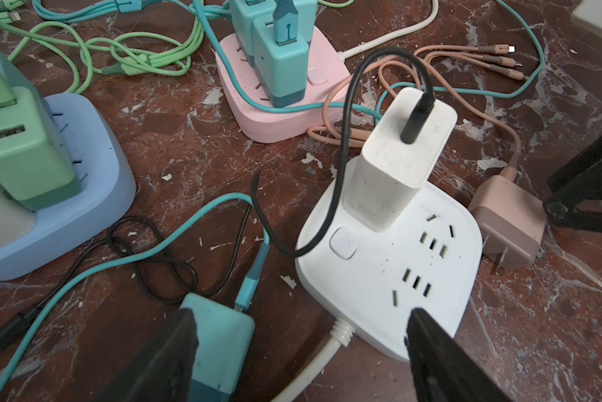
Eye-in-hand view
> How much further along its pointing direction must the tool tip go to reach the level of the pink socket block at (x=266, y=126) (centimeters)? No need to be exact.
14 cm
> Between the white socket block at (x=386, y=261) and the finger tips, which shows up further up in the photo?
the white socket block at (x=386, y=261)
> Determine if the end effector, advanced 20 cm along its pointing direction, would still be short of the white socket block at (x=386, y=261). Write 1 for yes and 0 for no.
0
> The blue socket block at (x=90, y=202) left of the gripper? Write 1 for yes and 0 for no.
1
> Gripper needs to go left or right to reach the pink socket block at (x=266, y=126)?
left
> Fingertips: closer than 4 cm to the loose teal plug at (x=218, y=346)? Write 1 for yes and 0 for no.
0
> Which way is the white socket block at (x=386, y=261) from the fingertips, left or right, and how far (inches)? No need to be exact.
2 in right
